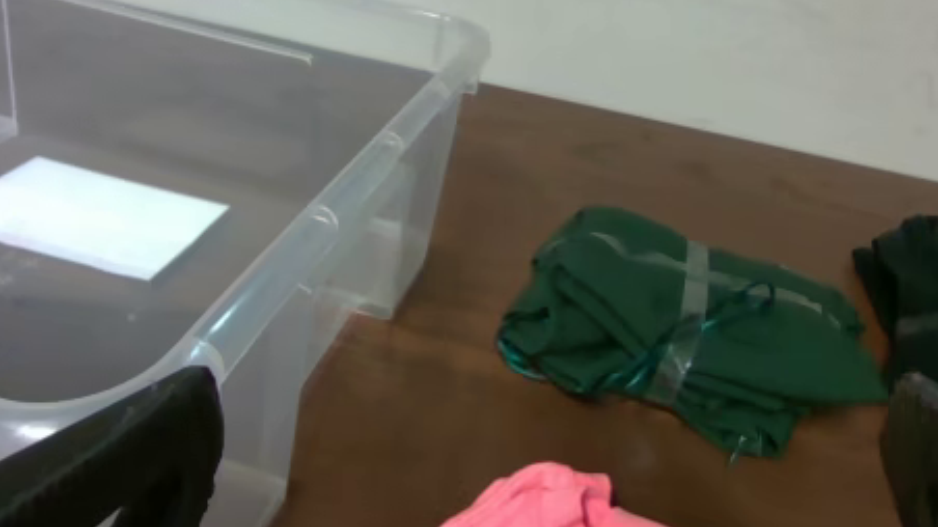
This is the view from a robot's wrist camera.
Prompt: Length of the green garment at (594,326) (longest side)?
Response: 16 cm, roughly.

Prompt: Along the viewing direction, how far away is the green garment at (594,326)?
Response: It's about 31 cm away.

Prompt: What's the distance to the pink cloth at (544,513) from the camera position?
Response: The pink cloth at (544,513) sits about 23 cm away.

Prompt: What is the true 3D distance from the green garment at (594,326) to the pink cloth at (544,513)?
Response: I get 10 cm.

